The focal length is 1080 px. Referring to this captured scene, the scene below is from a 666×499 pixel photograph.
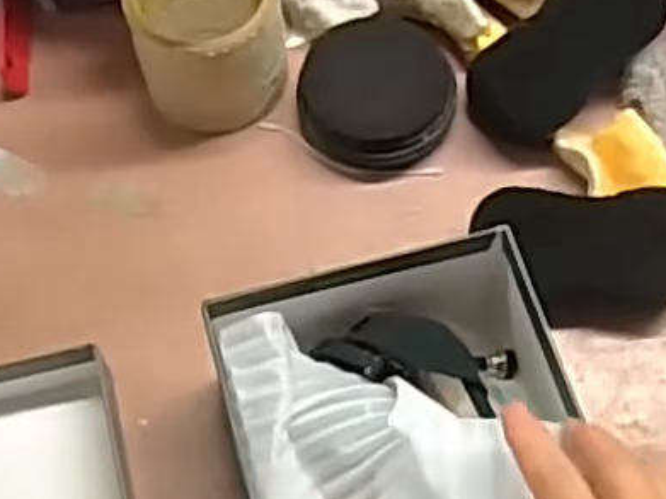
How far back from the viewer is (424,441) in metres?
0.45

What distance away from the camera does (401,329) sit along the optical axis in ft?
1.82

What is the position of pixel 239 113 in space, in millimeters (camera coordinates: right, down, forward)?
(-55, -79, 644)

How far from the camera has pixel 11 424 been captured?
585 millimetres

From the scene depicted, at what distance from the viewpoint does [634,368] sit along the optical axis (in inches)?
23.04

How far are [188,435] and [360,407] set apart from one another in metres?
0.12

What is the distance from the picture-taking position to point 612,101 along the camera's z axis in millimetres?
652

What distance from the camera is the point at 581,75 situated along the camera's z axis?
645mm

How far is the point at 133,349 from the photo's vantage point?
60.4 centimetres

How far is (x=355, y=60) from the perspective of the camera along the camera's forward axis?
63.8 centimetres

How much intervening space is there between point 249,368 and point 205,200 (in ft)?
0.57

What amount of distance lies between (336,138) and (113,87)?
0.487 feet

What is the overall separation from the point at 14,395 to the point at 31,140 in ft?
0.54

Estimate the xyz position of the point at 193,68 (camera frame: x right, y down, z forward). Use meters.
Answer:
(-0.077, -0.099, 0.608)

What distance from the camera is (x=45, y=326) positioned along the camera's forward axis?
61.8 centimetres

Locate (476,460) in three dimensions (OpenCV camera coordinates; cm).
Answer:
(6.1, 9.0, 45.0)
